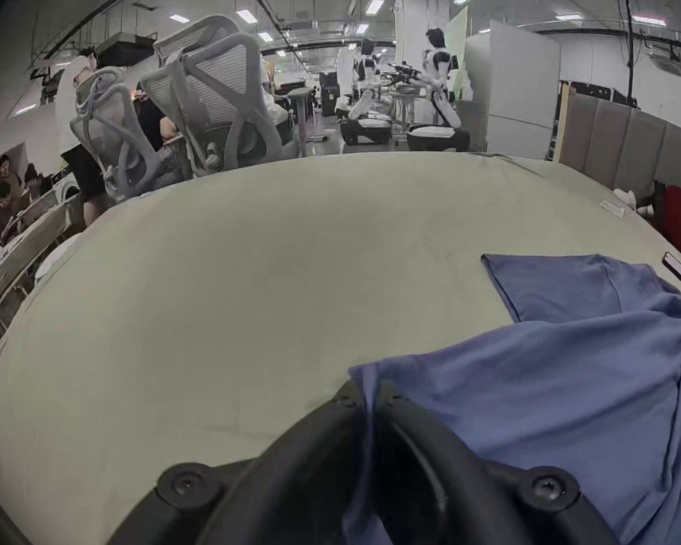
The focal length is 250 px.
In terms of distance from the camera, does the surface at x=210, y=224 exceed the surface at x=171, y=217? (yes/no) no
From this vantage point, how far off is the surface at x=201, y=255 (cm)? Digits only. 34.6
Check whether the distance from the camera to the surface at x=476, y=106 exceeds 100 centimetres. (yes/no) yes
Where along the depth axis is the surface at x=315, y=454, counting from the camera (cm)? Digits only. 6.4
